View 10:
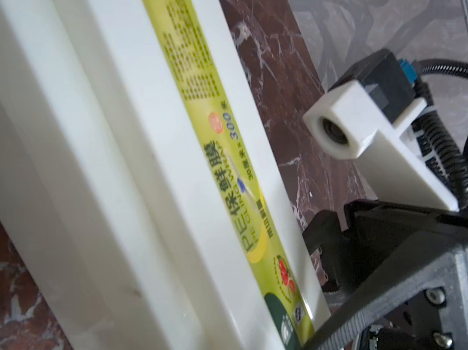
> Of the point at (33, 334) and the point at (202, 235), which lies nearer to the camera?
the point at (202, 235)
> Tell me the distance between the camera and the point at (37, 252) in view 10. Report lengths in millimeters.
128 millimeters
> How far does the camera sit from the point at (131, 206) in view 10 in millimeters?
93 millimeters
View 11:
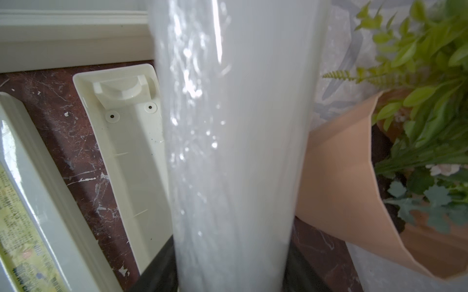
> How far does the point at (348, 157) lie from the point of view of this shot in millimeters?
177 millimeters
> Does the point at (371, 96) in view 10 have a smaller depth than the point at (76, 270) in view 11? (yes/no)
yes
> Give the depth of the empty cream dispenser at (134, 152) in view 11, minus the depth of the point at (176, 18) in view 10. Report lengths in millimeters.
140 millimeters
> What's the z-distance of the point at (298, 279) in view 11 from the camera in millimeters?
66 millimeters
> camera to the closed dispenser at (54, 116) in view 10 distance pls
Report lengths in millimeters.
85 millimeters
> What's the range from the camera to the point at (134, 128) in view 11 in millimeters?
260 millimeters
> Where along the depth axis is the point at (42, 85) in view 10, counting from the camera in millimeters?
84 millimeters
